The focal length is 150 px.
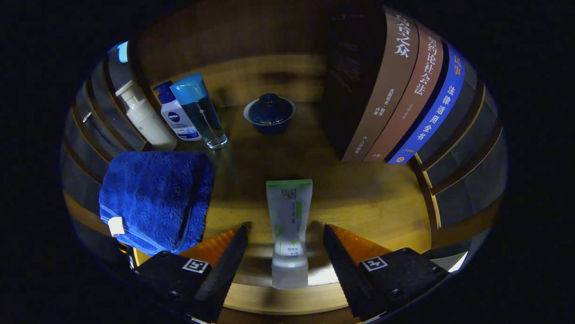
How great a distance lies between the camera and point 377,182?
0.623 ft

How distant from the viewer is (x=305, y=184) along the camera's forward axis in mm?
188

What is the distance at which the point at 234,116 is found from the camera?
276 millimetres

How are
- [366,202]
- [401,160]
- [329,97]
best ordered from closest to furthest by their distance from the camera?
[366,202] → [401,160] → [329,97]

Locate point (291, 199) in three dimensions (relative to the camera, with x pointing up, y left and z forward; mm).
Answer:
(-50, -5, 177)

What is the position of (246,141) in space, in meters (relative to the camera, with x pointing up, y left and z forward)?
(0.037, 0.064, 0.236)

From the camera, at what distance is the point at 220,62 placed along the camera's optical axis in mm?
195

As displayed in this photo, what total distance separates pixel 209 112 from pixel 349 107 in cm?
17.2

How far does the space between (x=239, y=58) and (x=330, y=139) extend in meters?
0.222

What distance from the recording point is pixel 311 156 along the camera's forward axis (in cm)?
21.8

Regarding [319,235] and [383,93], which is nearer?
[383,93]

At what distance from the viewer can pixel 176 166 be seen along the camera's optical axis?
0.457 feet

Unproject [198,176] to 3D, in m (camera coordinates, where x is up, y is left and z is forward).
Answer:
(-0.019, 0.105, 0.160)

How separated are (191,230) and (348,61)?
0.289 meters

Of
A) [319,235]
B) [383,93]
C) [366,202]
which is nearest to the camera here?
[383,93]

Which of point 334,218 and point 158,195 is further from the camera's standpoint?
point 334,218

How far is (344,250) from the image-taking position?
90mm

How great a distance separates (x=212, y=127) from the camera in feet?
0.626

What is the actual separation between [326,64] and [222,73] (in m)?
0.187

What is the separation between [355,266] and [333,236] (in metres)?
0.051

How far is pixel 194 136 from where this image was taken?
230 mm

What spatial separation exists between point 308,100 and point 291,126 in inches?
3.58

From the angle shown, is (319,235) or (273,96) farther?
(273,96)
